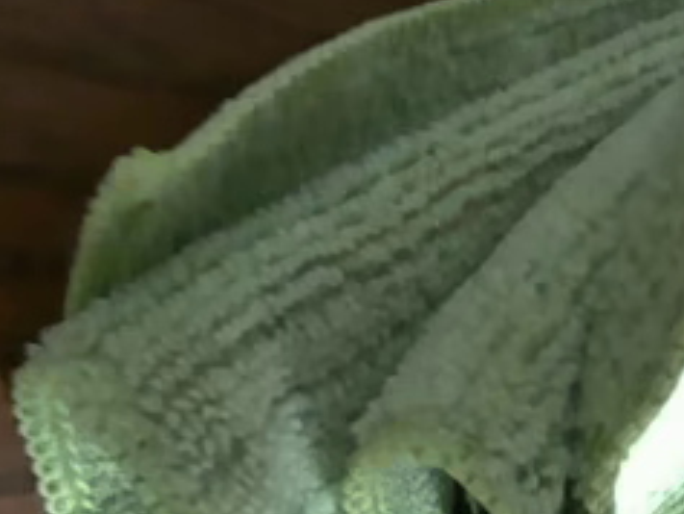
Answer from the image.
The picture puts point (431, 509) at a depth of 106 mm.
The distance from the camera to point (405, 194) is 110 mm.
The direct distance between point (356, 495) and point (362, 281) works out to 23 mm.
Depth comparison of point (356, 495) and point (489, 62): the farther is point (489, 62).
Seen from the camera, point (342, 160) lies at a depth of 117 mm.
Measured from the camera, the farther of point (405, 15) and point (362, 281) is point (405, 15).
